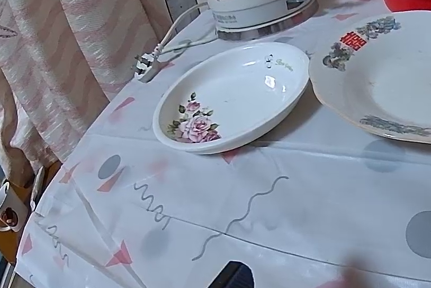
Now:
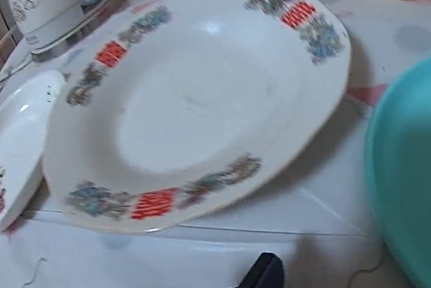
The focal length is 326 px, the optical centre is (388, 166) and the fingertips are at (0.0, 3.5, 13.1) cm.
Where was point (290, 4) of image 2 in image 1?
out of view
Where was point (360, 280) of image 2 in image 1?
out of view
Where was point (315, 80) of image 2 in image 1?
out of view
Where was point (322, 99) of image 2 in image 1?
out of view
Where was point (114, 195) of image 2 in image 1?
[406, 126]
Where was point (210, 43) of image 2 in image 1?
out of view
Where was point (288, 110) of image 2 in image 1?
out of view
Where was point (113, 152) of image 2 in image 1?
[377, 106]
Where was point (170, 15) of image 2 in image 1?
[398, 24]
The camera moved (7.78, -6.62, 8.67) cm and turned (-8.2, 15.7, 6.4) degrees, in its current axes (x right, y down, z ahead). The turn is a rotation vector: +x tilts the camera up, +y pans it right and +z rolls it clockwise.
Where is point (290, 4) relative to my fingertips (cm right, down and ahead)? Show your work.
Match in image 1: out of view, so can't triangulate
Depth: about 19.3 cm
Right of the camera: about -6.6 cm
Down from the camera: about -10.9 cm
Offset = (right, down, depth) - fingertips = (-6.6, -10.9, 19.3) - (0.0, 3.5, 13.1) = (-6.6, -14.4, 6.2) cm
Would the fingertips close on that exact spot? no
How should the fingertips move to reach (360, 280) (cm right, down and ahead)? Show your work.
Match in image 1: out of view, so can't triangulate
Depth: about 13.5 cm
Right of the camera: about -1.2 cm
Down from the camera: about 4.9 cm
Offset = (right, down, depth) - fingertips = (-1.2, 4.9, 13.5) - (0.0, 3.5, 13.1) = (-1.2, 1.4, 0.4) cm
Would the fingertips close on that exact spot? maybe
